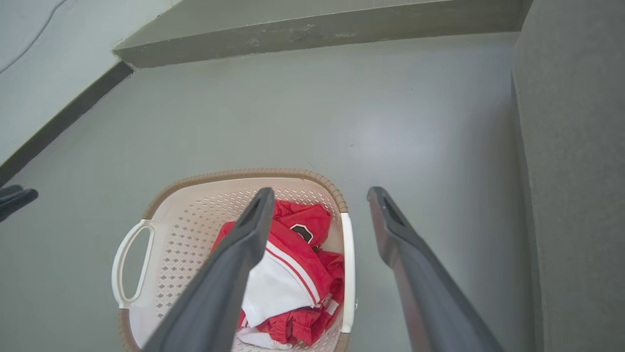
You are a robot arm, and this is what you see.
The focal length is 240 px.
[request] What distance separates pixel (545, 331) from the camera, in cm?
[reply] That's 19.5 centimetres.
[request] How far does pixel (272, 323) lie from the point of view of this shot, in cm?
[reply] Estimated at 29.4 centimetres.
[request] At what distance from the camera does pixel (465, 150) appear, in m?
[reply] Somewhere near 0.367 metres.
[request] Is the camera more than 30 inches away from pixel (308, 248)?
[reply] no
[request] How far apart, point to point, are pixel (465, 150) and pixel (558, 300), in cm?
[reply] About 23.4 centimetres apart.
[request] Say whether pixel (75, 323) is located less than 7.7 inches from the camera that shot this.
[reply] no
